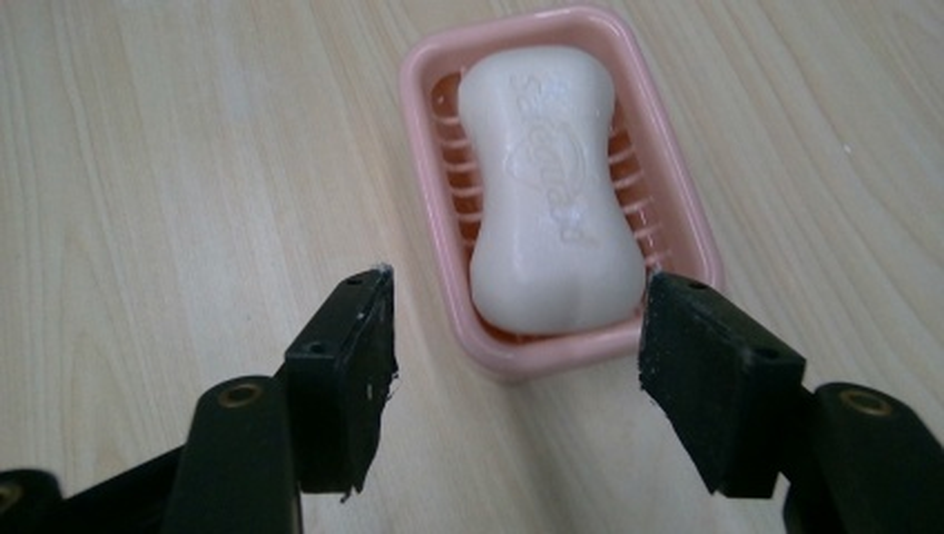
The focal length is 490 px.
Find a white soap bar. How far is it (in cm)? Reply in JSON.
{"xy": [559, 265], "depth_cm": 13.3}
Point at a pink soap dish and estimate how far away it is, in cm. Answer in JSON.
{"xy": [653, 190], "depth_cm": 16.3}
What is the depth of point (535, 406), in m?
0.170
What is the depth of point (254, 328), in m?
0.178
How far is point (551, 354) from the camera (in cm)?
14.2
